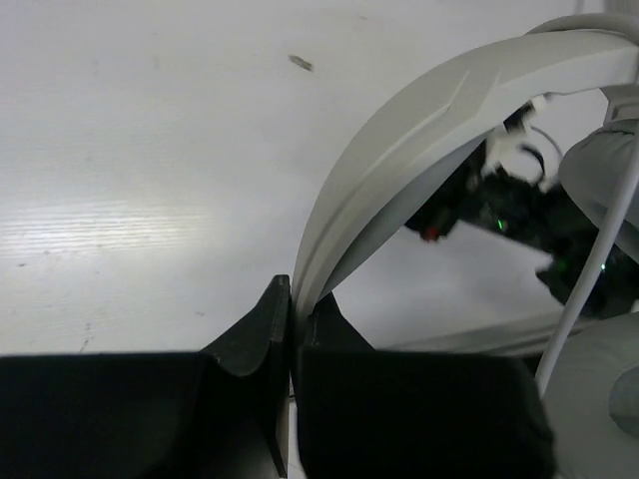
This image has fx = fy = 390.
Please give distance of pixel (266, 109) from the headband at (419, 110). Measure in cm. Leave out the unit.
Answer:
42.1
Please give distance of pixel (230, 300) from pixel (136, 170). Measure in cm. Leave out the unit.
Answer:
18.6
Please give distance of pixel (162, 78) from pixel (346, 188). Measure in cm. Leave out the unit.
Answer:
43.6
Please give distance of pixel (86, 315) from pixel (161, 169). Measure in cm. Leave out the unit.
Answer:
18.3
